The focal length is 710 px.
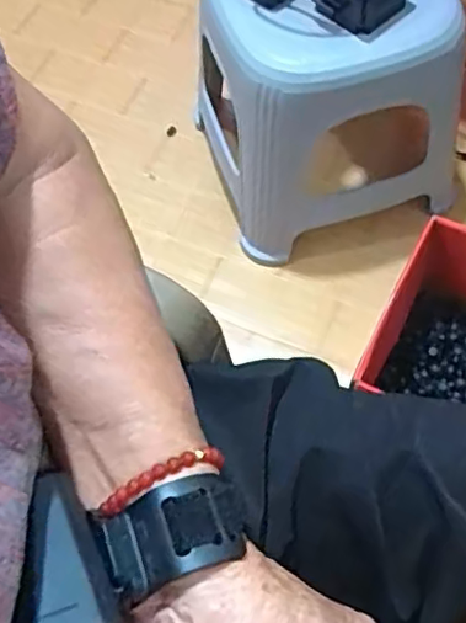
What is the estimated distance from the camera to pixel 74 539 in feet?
0.916

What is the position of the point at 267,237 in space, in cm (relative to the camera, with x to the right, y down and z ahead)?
(4.5, -9.8, 93.6)

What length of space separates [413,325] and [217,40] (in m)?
0.400

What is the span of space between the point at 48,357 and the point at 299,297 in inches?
25.57

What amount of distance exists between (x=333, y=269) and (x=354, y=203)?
0.367ft

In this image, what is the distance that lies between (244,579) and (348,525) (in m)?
0.130

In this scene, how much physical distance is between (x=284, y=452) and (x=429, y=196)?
620 mm

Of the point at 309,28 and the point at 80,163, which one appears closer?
the point at 80,163

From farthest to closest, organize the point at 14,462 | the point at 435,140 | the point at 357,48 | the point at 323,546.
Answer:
1. the point at 435,140
2. the point at 357,48
3. the point at 323,546
4. the point at 14,462

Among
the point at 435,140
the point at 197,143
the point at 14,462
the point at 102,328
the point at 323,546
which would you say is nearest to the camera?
the point at 14,462

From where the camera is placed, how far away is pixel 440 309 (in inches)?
32.83

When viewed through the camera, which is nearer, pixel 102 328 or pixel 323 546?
pixel 102 328

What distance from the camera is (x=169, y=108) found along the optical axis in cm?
110.0

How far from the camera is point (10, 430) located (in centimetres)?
26.2

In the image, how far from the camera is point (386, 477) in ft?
1.298

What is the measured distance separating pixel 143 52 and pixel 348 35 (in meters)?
0.567

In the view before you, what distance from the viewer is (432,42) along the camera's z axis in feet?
2.407

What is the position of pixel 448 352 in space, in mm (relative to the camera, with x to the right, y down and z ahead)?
(251, 48, 825)

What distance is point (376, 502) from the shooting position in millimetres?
395

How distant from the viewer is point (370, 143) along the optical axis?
1107 mm

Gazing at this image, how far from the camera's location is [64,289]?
0.309 metres

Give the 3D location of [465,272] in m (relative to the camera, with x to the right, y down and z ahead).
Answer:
(0.255, -0.042, 0.771)
